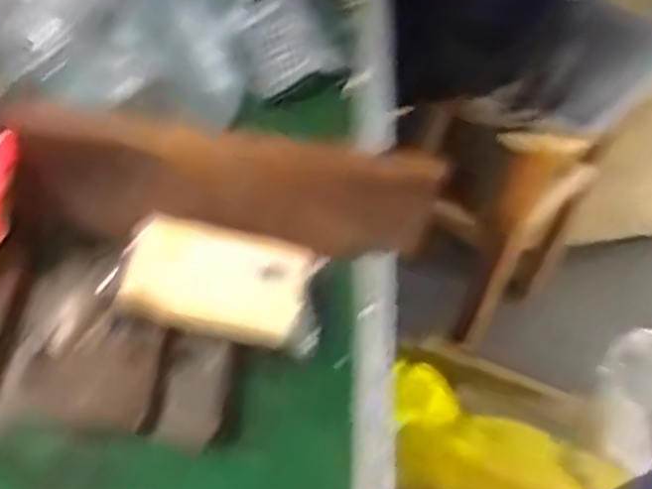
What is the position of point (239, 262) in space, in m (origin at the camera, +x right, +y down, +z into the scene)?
(-0.049, 0.010, 0.441)

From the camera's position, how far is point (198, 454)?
425 mm

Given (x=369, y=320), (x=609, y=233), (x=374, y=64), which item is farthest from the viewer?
(x=609, y=233)

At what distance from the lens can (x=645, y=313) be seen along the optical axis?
5.025 ft

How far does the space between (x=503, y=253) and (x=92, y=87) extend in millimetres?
1063

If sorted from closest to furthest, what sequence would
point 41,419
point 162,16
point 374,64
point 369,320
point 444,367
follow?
point 41,419, point 369,320, point 162,16, point 374,64, point 444,367

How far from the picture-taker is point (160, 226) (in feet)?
1.48

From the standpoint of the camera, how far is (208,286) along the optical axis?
43.1 centimetres

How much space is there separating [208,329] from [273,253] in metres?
0.06

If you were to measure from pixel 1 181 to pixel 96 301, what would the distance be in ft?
0.29

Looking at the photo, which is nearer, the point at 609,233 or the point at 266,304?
the point at 266,304

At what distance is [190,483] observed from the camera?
0.42 metres

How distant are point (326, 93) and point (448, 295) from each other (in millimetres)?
969

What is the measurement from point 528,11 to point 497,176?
59.3 centimetres

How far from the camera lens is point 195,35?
0.56 metres

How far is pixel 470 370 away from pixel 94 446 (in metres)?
0.65

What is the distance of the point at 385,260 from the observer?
48.1 cm

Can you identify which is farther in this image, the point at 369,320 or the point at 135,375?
the point at 369,320

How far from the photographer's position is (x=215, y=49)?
22.13 inches

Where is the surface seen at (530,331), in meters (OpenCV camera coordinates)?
(0.376, 0.164, 1.522)

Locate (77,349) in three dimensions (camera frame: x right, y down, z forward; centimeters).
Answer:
(-13.2, 5.6, 40.8)

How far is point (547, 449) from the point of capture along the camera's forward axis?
780 millimetres

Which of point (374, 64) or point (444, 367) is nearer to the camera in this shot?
point (374, 64)
